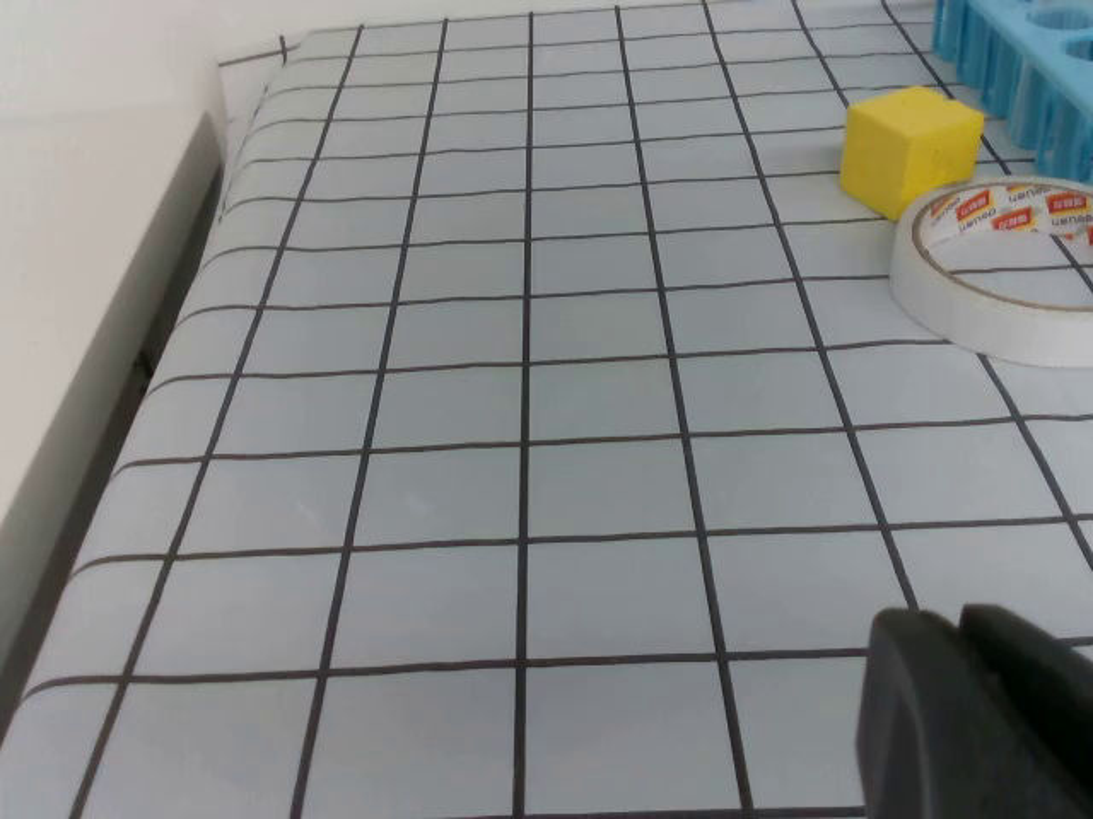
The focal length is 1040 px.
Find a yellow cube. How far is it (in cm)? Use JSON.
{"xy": [912, 149], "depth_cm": 40.2}
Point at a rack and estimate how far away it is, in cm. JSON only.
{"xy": [1023, 62], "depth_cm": 43.6}
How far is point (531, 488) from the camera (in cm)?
31.7
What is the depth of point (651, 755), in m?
0.246
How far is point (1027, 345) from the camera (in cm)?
34.6
